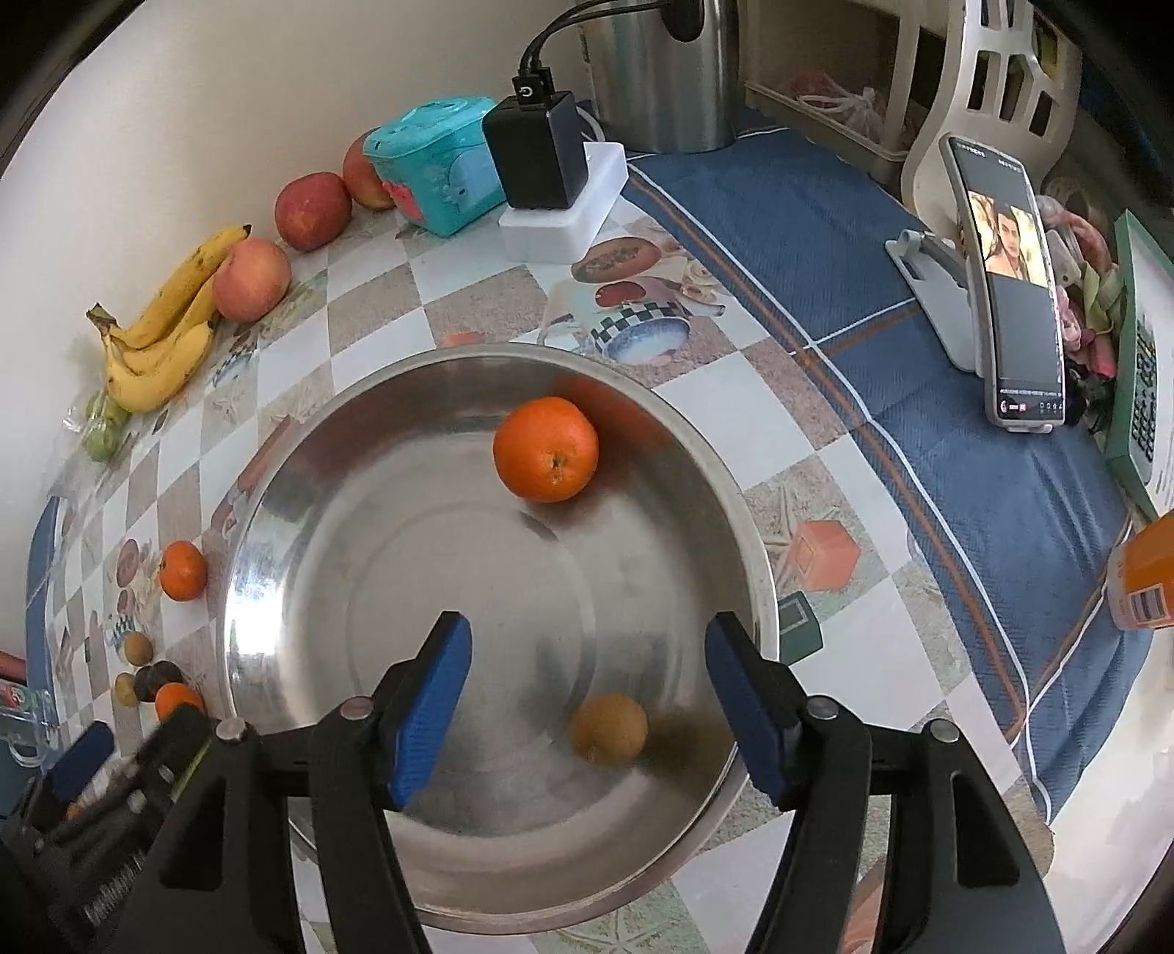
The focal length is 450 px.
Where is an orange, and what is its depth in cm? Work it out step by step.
Position in the image: (546, 450)
Edge pixels: (515, 408), (577, 494)
Size in pixels = √((577 - 515)² + (494 - 408)²) = 106 px
Physical size ≈ 4.0 cm
Distance = focal length · physical size / size in pixels = 450 · 4.0 / 106 = 17.0 cm
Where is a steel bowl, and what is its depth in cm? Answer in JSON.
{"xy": [310, 469], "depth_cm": 18.5}
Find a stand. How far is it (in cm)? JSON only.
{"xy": [948, 311], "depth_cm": 18.8}
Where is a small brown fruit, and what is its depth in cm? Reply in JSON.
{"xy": [608, 731], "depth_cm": 13.4}
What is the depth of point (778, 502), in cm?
17.1
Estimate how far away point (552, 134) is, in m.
0.164
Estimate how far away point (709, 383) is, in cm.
19.4
